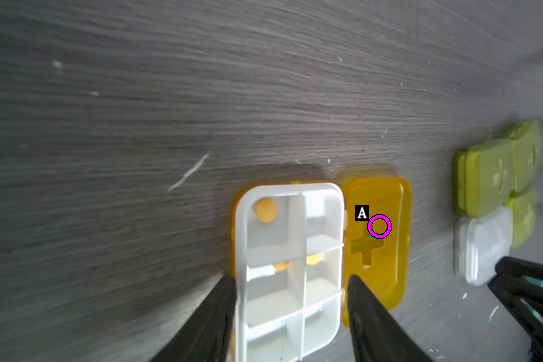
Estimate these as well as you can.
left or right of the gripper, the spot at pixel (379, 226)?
right
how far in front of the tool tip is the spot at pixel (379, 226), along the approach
approx. 5.8 centimeters
